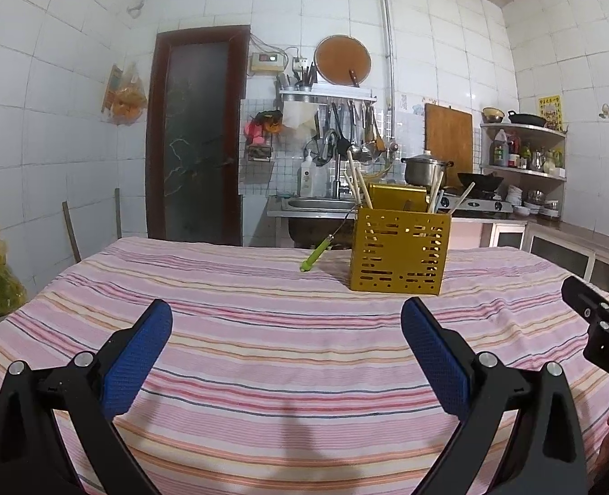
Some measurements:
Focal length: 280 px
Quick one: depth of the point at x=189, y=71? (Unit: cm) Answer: 141.8
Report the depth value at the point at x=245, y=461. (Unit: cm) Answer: 14.4
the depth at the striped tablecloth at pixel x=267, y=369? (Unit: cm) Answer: 24.3
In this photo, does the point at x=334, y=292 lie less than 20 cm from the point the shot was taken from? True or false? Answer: False.
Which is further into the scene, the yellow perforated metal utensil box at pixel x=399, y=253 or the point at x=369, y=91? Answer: point at x=369, y=91
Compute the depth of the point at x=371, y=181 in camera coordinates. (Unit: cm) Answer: 165.2
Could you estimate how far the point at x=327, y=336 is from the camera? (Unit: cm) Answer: 30.6
